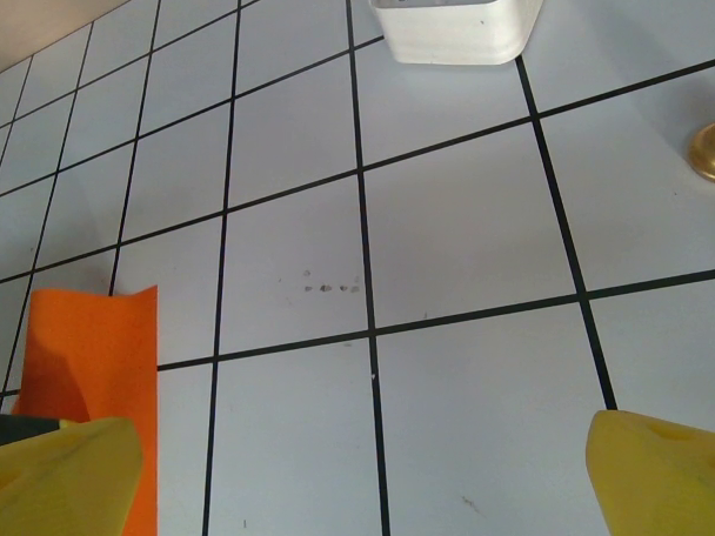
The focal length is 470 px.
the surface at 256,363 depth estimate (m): 0.260
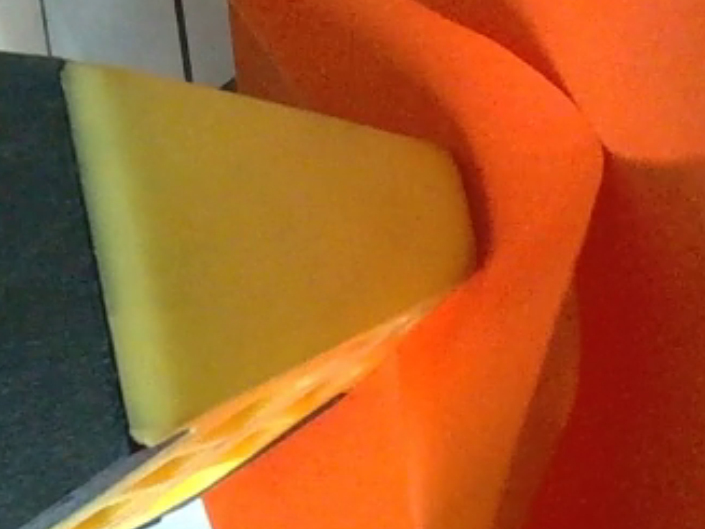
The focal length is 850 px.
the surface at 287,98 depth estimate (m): 0.130
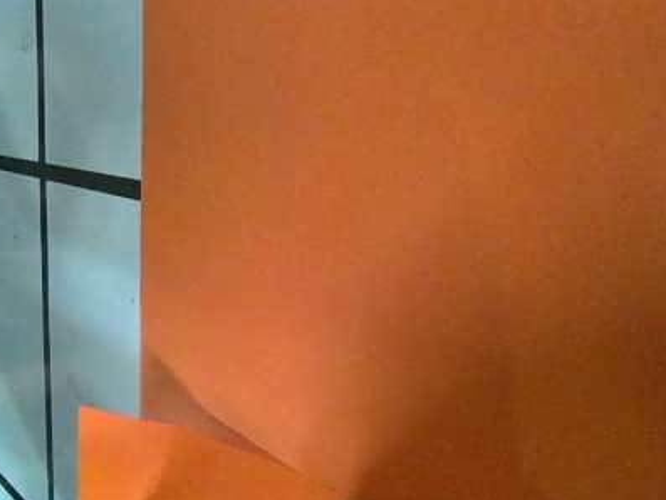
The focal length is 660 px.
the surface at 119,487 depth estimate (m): 0.125
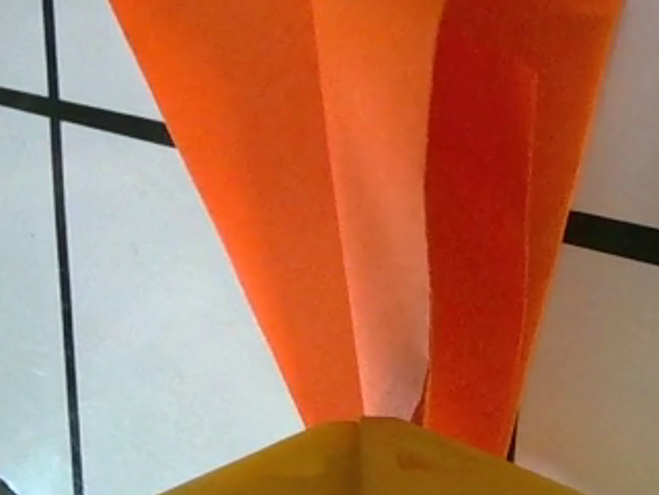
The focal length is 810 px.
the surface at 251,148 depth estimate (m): 0.117
